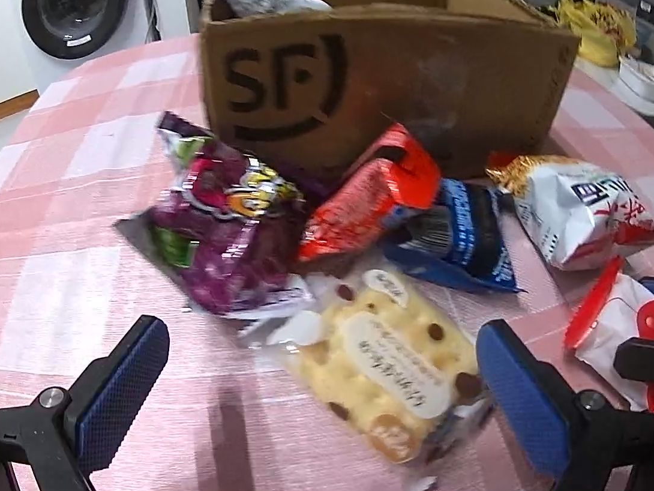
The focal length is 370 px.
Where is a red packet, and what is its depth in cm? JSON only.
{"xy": [363, 209], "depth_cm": 16.4}
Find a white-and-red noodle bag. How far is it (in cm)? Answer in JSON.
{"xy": [585, 215], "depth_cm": 14.7}
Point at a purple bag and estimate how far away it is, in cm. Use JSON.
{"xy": [225, 227], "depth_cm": 16.6}
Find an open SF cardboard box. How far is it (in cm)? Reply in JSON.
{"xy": [393, 77], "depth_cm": 19.1}
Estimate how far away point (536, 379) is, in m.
0.07
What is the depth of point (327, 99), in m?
0.19
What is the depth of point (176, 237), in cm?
16.2
